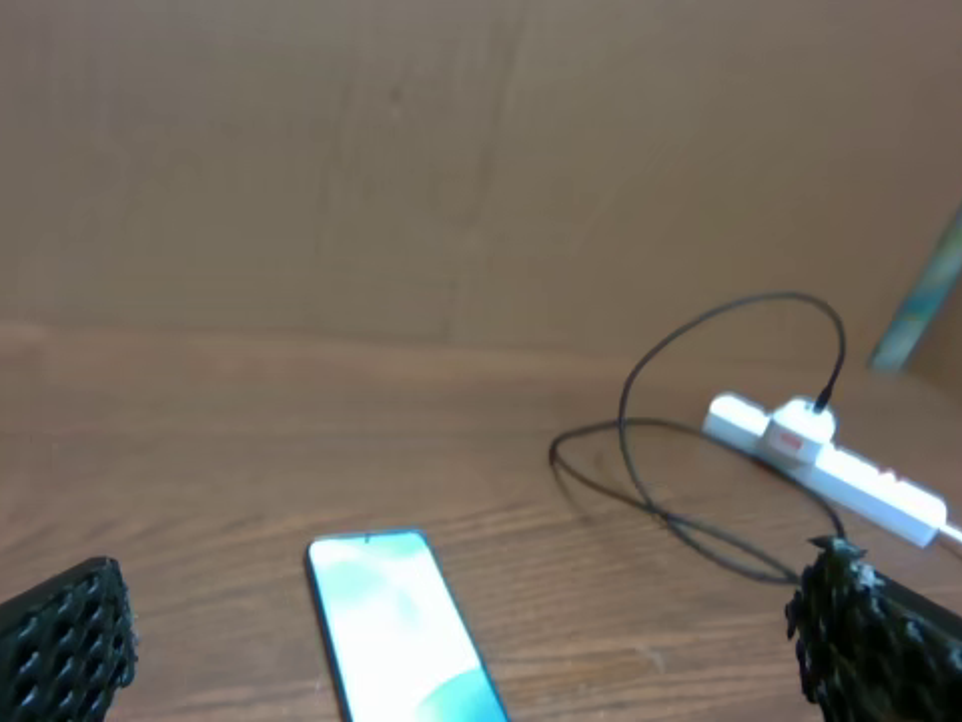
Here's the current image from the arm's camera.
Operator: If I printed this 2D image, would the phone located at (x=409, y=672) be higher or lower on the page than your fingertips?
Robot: Lower.
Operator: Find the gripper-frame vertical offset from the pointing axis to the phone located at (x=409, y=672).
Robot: 206mm down.
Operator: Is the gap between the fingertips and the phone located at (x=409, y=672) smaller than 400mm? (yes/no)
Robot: Yes.
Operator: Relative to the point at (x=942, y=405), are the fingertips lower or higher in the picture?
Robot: Lower.
